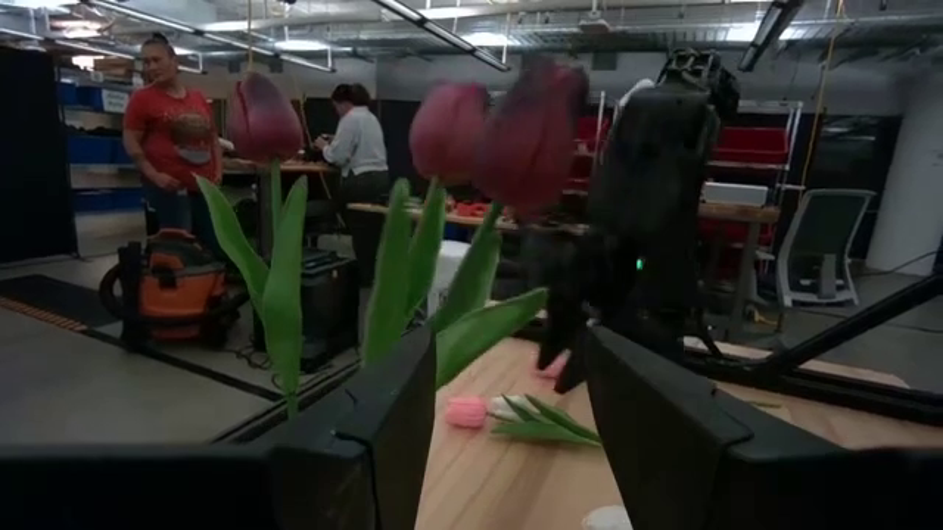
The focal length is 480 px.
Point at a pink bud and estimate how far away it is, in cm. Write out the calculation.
Pixel: (263, 125)
Edges: (243, 82), (278, 159)
Apparent size = √((278 - 243)² + (159 - 82)²) = 85 px
Actual size ≈ 4.3 cm
Depth = focal length × actual size / apparent size = 480 × 4.3 / 85 = 24.3 cm
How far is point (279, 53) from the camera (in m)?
5.16
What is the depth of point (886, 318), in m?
0.61
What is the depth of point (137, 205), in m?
4.58
